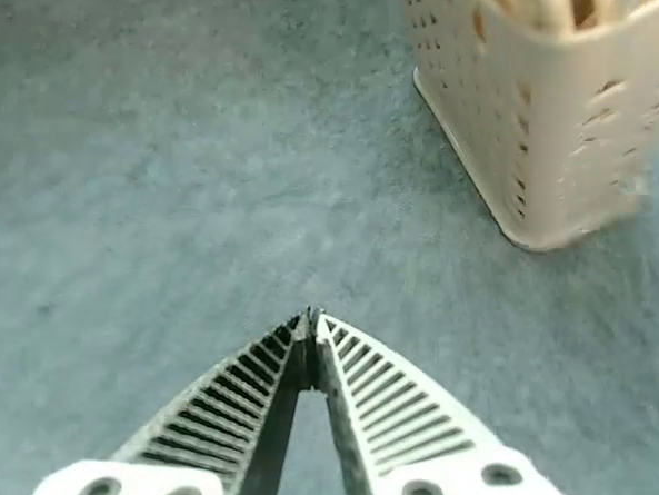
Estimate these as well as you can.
Out of pixel column 79, row 195 and pixel column 208, row 444, which is closer in?
pixel column 208, row 444
Out of pixel column 588, row 494 and pixel column 417, row 191, which is closer in?
pixel column 588, row 494
Out of pixel column 643, row 186 and pixel column 481, row 471, which is closer in?
pixel column 481, row 471
